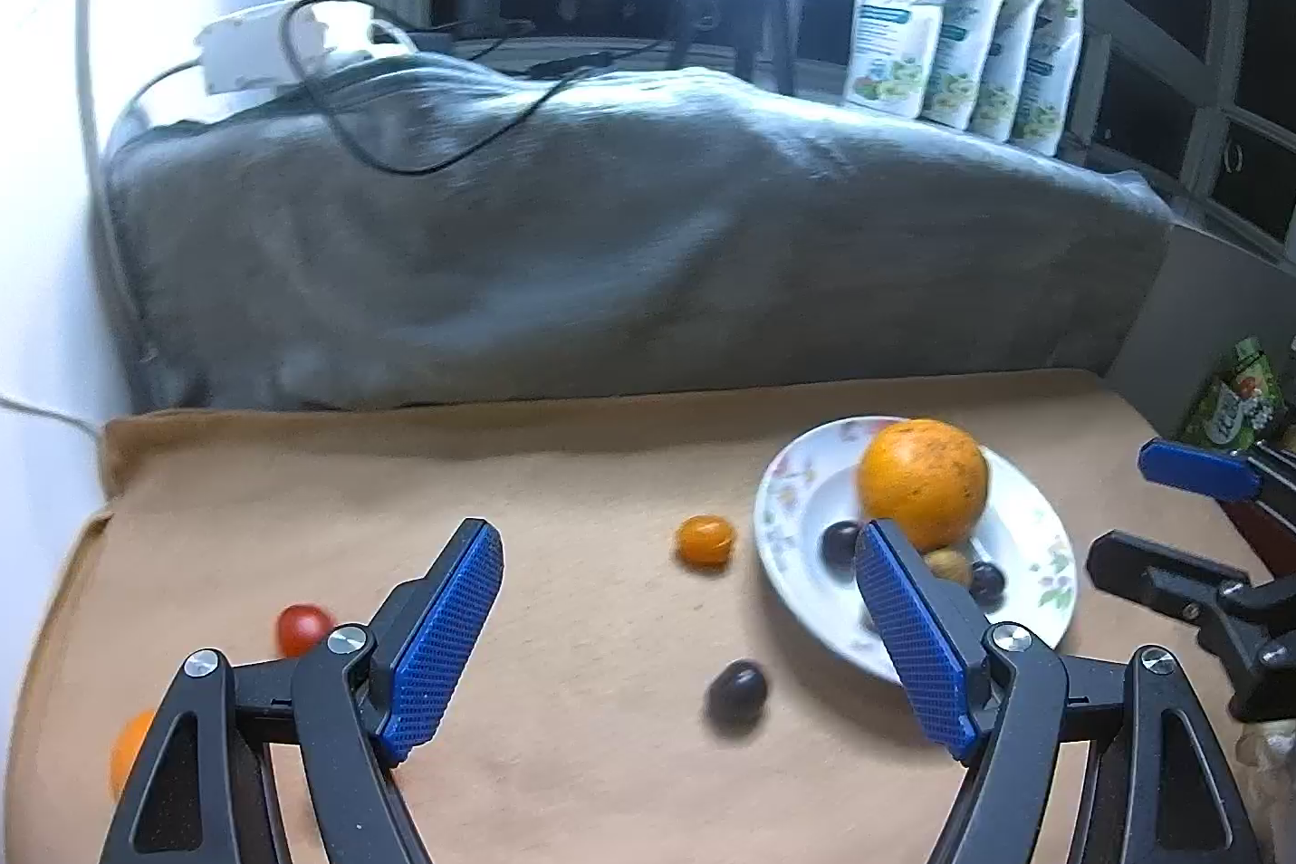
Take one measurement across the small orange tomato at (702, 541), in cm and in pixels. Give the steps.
Physical span ≈ 2.8 cm
Opposite edges: (676, 541), (734, 541)
Span in pixels = 734 − 676 = 58 px
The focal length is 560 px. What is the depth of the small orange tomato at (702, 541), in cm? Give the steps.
Depth = focal length × physical span ÷ span in pixels = 560 × 2.8 ÷ 58 = 27.0 cm
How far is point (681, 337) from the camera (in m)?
0.30
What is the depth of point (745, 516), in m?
0.29
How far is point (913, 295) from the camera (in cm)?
33.7
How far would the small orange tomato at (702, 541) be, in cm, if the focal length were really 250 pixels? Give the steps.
Depth = focal length × physical span ÷ span in pixels = 250 × 2.8 ÷ 58 = 12.1 cm
